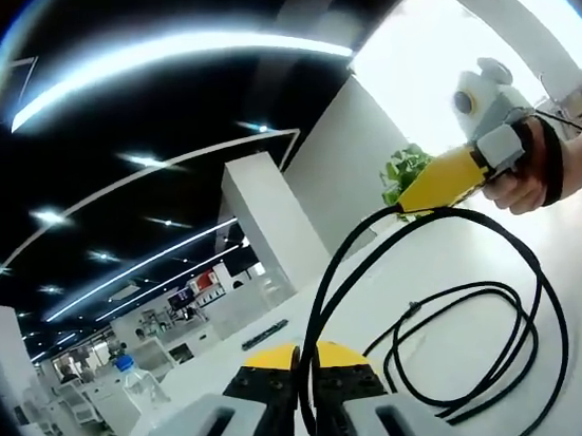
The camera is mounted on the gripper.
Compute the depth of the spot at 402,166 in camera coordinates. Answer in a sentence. That's 0.86 m.
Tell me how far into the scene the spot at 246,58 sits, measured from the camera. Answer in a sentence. Its depth is about 1.88 m.
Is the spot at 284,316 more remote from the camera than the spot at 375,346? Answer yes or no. yes
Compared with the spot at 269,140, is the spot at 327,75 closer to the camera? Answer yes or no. yes
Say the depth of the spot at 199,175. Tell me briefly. 3.35 m or so.
